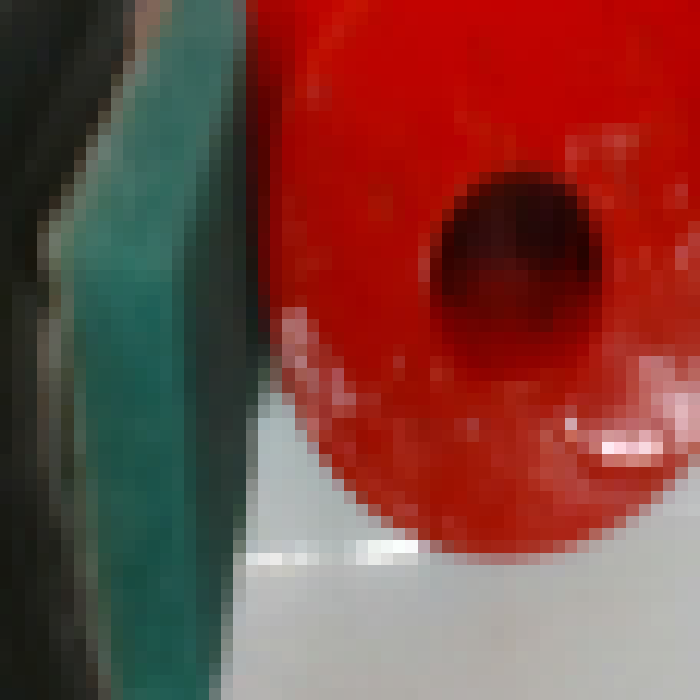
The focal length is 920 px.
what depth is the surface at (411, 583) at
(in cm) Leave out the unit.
37.6
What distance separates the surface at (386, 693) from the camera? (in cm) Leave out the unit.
39.4
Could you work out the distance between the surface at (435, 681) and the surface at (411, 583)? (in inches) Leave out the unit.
2.0
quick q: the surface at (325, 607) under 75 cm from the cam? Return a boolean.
true
